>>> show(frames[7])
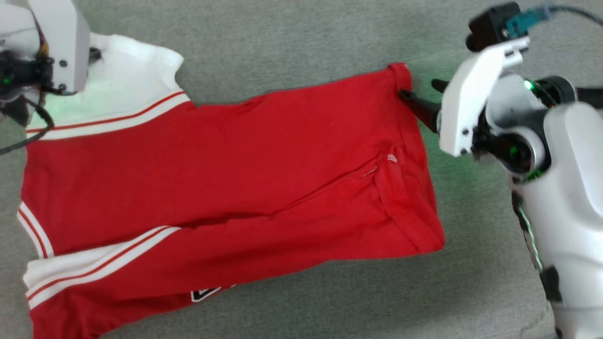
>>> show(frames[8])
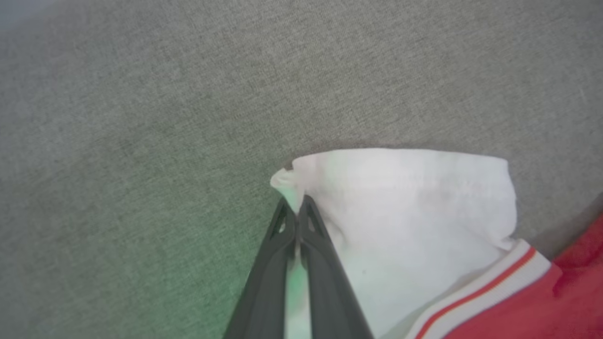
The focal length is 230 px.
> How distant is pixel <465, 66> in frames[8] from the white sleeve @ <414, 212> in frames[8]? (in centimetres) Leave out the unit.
9.7
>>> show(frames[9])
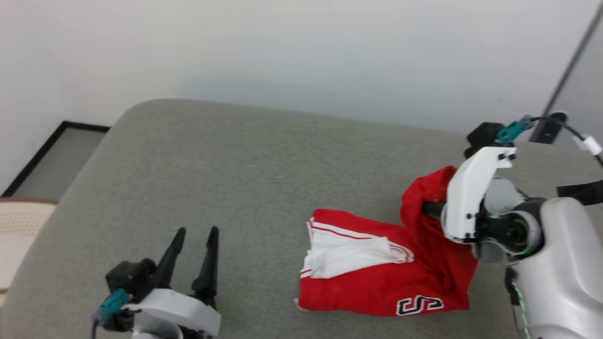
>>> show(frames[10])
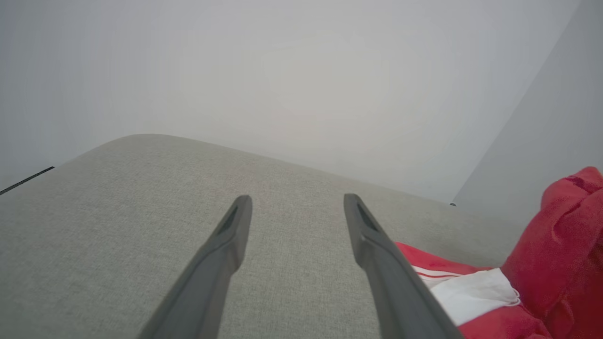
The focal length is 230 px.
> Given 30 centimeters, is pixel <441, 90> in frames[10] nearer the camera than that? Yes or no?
No
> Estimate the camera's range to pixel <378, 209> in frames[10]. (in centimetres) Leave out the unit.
39.2
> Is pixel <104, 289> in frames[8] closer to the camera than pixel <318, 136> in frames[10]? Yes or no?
Yes
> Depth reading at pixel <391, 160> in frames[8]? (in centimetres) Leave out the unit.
11.3
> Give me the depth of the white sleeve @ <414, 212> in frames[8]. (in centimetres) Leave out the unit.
11.3
